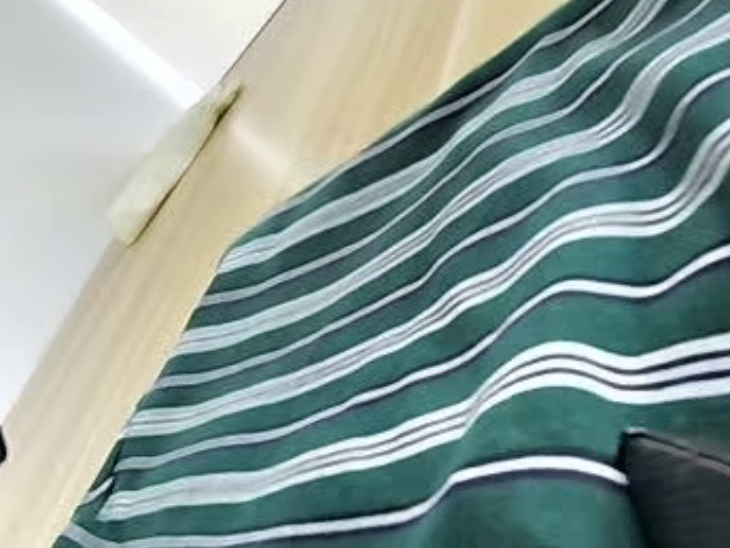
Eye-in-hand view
distance from camera to the spot at (x=646, y=343) = 111 mm.
distance from camera to the striped cloth seen at (x=525, y=391) = 116 mm.
distance from camera to the spot at (x=414, y=275) = 180 mm.
distance from camera to the spot at (x=463, y=402) = 133 mm.
distance from camera to the spot at (x=88, y=529) = 248 mm.
